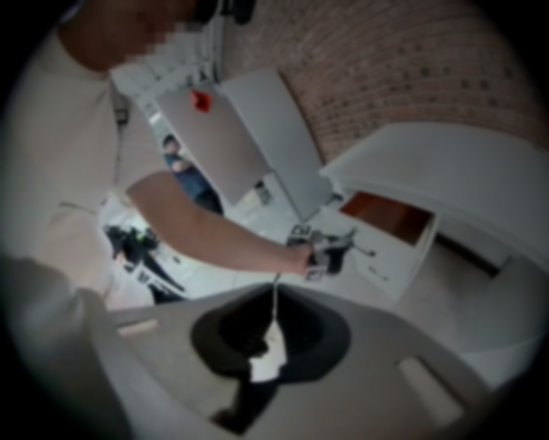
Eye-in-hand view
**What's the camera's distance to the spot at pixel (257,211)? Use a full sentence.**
Looking through the camera, the spot at pixel (257,211) is about 236.2 cm away.

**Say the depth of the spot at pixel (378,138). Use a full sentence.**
In camera coordinates, the spot at pixel (378,138) has a depth of 38.9 cm.

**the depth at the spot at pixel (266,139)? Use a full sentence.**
Measured from the camera, the spot at pixel (266,139) is 97.7 cm away.

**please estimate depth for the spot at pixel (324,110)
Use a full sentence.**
Measured from the camera, the spot at pixel (324,110) is 82.2 cm away.

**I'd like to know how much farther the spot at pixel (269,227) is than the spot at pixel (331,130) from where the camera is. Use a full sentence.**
In this image, the spot at pixel (269,227) is behind the spot at pixel (331,130) by roughly 85.9 cm.

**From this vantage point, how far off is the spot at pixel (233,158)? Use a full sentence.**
The distance between the lens and the spot at pixel (233,158) is 81.3 cm.

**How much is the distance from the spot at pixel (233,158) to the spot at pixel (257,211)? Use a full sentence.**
Between the spot at pixel (233,158) and the spot at pixel (257,211), the distance is 157.2 cm.

